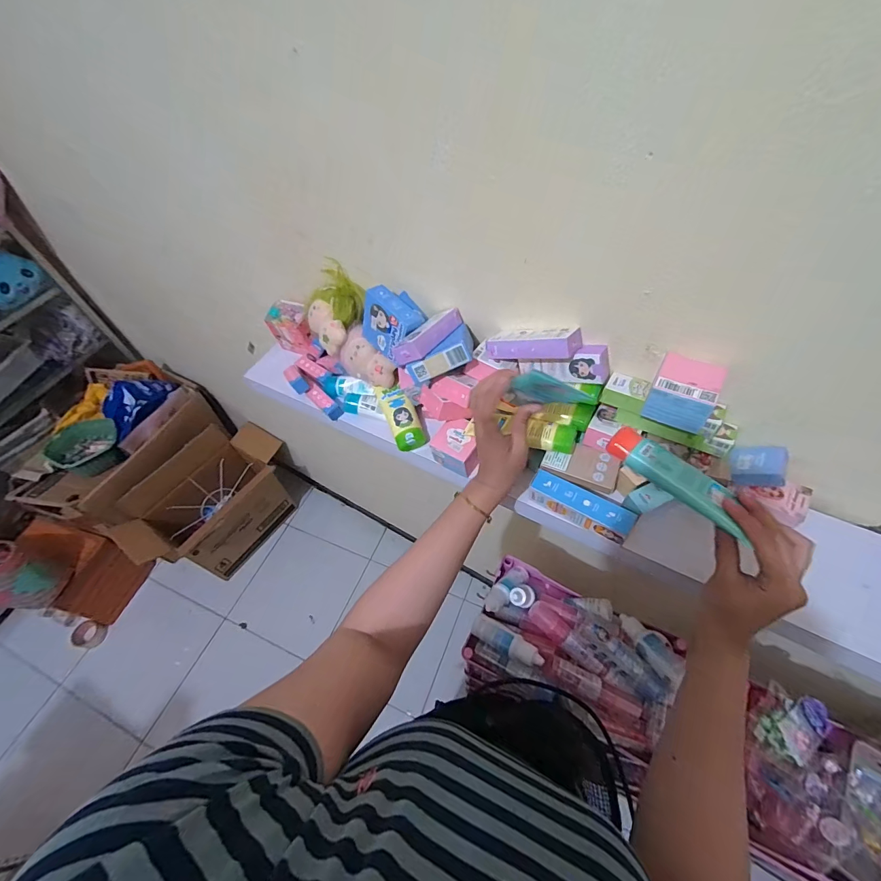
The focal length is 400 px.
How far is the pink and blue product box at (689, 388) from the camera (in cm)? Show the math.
Edge pixels: (696, 359), (671, 427)
Real span ≈ 7.9 cm
Span in the image = √((696 − 671)² + (427 − 359)²) = 72 px
Distance = focal length × real span ÷ span in the image = 400 × 7.9 ÷ 72 = 43.9 cm
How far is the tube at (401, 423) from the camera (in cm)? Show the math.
Edge pixels: (388, 388), (415, 450)
Real span ≈ 10.6 cm
Span in the image = √((415 − 388)² + (450 − 388)²) = 68 px
Distance = focal length × real span ÷ span in the image = 400 × 10.6 ÷ 68 = 62.4 cm
